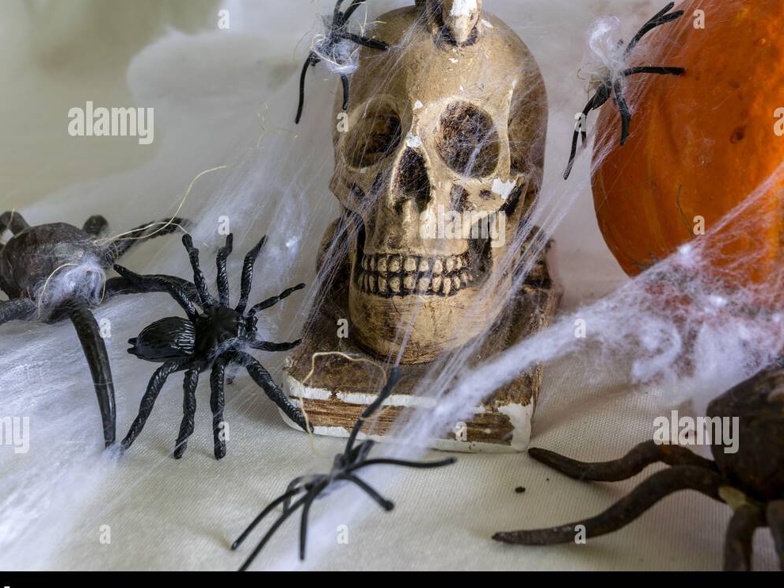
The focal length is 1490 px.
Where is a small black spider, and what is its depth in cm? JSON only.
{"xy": [333, 481], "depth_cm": 40.5}
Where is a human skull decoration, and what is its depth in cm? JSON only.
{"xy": [435, 169], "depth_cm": 44.3}
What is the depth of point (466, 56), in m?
0.45
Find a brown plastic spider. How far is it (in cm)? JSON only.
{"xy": [730, 477], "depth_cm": 39.7}
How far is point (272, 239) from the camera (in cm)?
50.3
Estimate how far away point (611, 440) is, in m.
0.45
